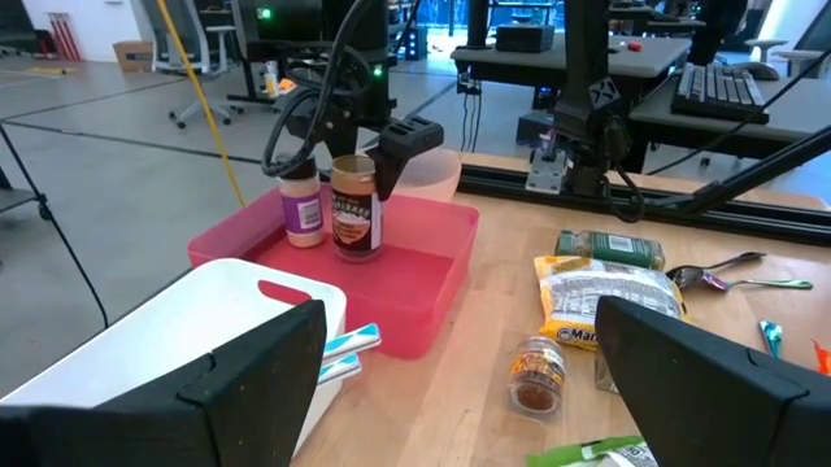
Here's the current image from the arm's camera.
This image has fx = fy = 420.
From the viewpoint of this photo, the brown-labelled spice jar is 45.5 cm away.
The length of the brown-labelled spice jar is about 11.5 cm.
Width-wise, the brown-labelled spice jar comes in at 5.3 cm.
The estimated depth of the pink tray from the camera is 47.6 cm.
